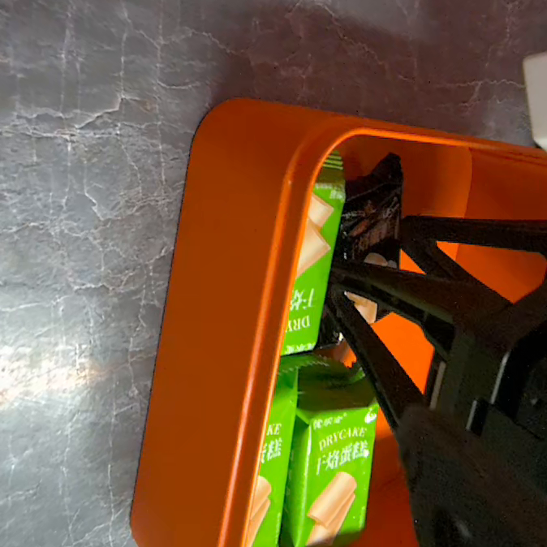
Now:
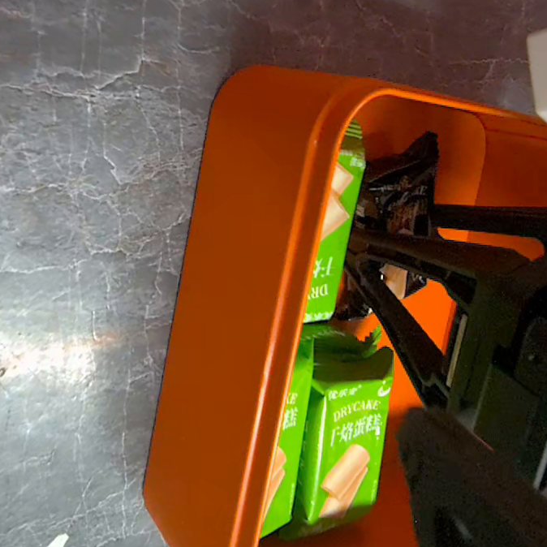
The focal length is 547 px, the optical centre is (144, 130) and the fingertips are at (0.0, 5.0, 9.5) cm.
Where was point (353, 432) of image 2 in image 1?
[340, 460]
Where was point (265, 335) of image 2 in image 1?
[244, 371]
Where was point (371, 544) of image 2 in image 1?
out of view
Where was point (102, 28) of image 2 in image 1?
[81, 69]
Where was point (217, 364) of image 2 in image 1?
[199, 398]
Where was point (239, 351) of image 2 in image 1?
[222, 381]
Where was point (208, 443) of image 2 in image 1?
[191, 476]
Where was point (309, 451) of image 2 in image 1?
[295, 480]
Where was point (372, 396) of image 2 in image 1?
[359, 423]
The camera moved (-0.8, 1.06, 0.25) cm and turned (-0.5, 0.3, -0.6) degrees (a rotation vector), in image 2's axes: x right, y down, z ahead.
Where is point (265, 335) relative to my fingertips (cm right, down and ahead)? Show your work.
In image 1: (244, 371)
Lens distortion: small
With the camera's turn undone = (244, 371) rotated by (0.5, -0.3, 0.6) degrees = (238, 366)
Disparity in y = 366 - 335 = 31 px
Pixels from centre = 366 - 130 = 236 px
Depth = (focal length × move down - pixels from centre × move ahead) / disparity = (547 × 1.06 - 236 × 0.25) / 31 = (579.82 - 59) / 31 = 520.82 / 31 = 16.8 cm
Right of the camera ≈ 3.7 cm
Down from the camera ≈ 5.9 cm
Offset = (right, down, depth) - fingertips = (3.7, 5.9, 16.8) - (0.0, 5.0, 9.5) = (3.7, 0.9, 7.3) cm
Between the fingers? no
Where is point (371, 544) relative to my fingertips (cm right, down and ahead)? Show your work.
In image 1: out of view, so can't triangulate
Depth by eye ≈ 24.0 cm
Right of the camera ≈ 10.0 cm
Down from the camera ≈ 17.1 cm
Offset = (right, down, depth) - fingertips = (10.0, 17.1, 24.0) - (0.0, 5.0, 9.5) = (10.0, 12.1, 14.5) cm
Between the fingers? no
